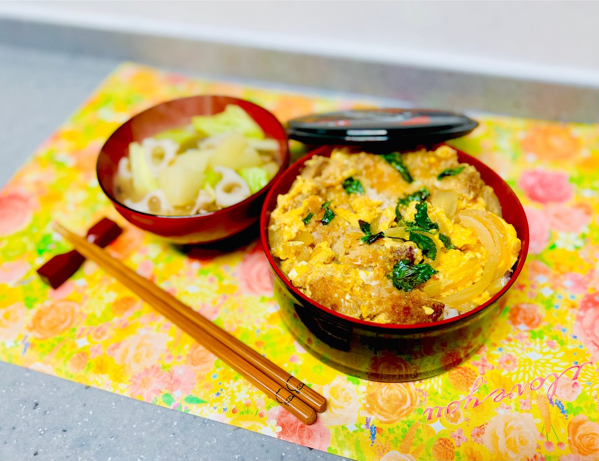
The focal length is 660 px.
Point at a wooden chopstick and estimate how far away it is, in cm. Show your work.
Position in the image: (229, 342)
Edge pixels: (57, 229), (325, 406)
Apparent size = sqrt((325 - 57)^2 + (406 - 229)^2) = 321 px
True size ≈ 18.1 cm
Depth = focal length * true size / apparent size = 660 * 18.1 / 321 = 37.2 cm
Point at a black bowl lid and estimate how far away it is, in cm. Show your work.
Position in the image: (381, 128)
Edge pixels: (287, 130), (478, 124)
Apparent size = sqrt((478 - 287)^2 + (130 - 124)^2) = 191 px
True size ≈ 12.2 cm
Depth = focal length * true size / apparent size = 660 * 12.2 / 191 = 42.2 cm
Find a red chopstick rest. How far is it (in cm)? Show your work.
Position in the image: (75, 259)
Edge pixels: (43, 281), (116, 223)
Apparent size = sqrt((116 - 43)^2 + (281 - 223)^2) = 93 px
True size ≈ 6.1 cm
Depth = focal length * true size / apparent size = 660 * 6.1 / 93 = 43.3 cm
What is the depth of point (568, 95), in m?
0.507
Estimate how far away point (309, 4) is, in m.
0.543
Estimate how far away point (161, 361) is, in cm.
39.2
